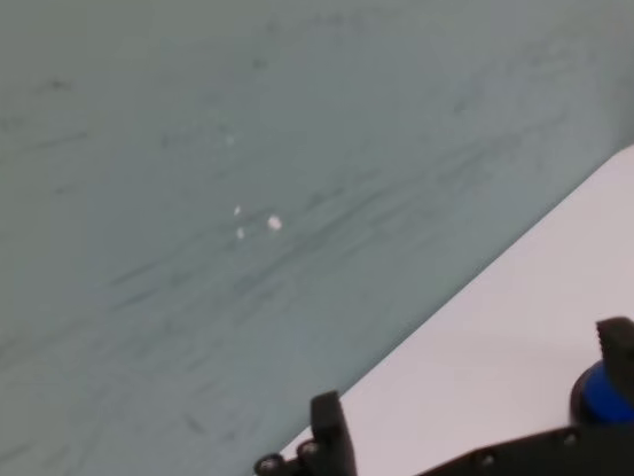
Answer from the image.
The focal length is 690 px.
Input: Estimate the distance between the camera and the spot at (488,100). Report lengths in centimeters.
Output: 58.2 cm
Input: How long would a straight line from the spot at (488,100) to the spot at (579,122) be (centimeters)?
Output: 14.5 cm
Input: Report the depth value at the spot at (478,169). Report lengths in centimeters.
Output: 56.9 cm
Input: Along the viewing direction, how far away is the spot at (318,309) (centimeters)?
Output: 44.8 cm
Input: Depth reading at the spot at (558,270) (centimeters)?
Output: 51.0 cm
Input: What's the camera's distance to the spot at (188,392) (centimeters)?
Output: 38.4 cm
